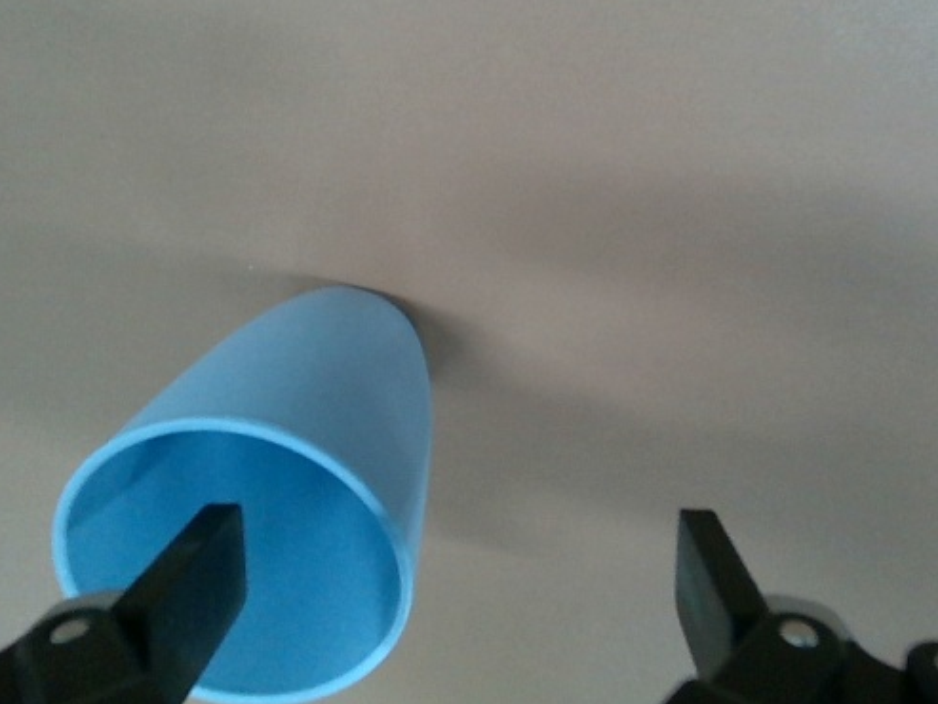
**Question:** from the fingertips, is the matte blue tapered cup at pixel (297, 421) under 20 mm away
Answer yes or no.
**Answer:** No.

